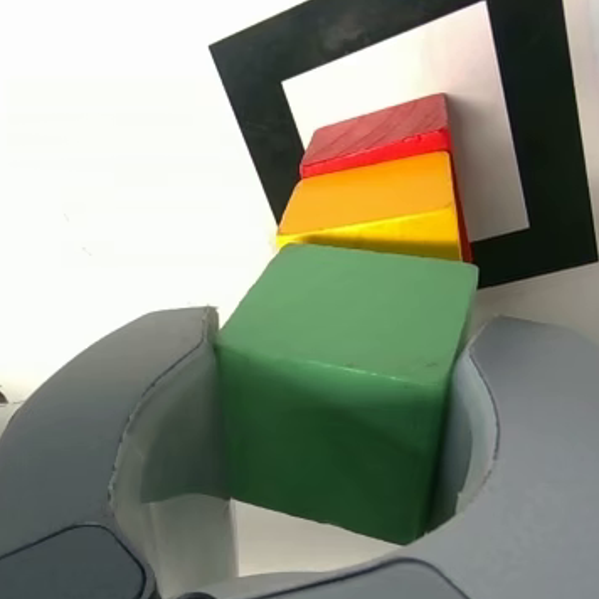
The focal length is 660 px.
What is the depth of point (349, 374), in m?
0.10
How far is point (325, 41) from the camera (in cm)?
19.7
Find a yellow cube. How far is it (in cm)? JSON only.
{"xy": [384, 204], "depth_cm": 14.6}
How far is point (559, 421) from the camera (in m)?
0.08
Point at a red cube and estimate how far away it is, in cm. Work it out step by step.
Position in the image: (384, 137)
Edge pixels: (306, 148), (450, 120)
Apparent size = √((450 − 306)² + (148 − 120)²) = 147 px
Actual size ≈ 4.1 cm
Distance from the camera = focal length × actual size ÷ apparent size = 660 × 4.1 ÷ 147 = 18.4 cm
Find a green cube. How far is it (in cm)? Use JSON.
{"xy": [350, 386], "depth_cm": 10.4}
